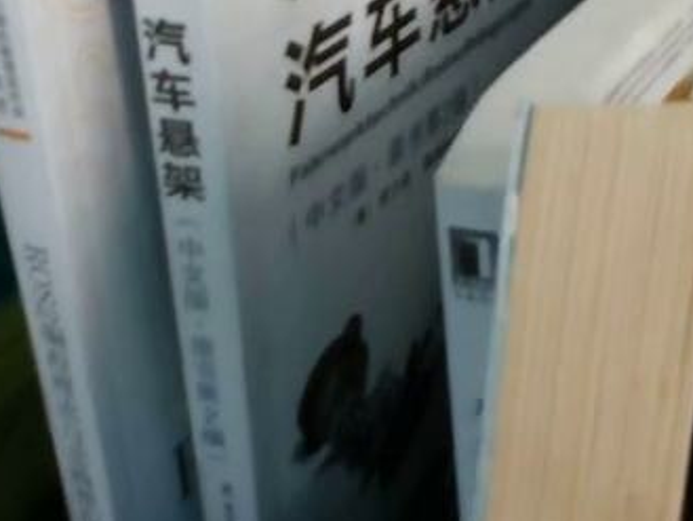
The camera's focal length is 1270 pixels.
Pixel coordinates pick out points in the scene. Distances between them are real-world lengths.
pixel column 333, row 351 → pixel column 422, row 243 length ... 4 centimetres
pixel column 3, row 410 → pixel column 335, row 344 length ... 10 centimetres
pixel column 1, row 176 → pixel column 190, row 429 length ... 8 centimetres
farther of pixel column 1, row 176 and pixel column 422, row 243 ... Pixel column 422, row 243
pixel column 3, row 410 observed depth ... 33 centimetres
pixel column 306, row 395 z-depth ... 29 centimetres
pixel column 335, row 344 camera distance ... 29 centimetres
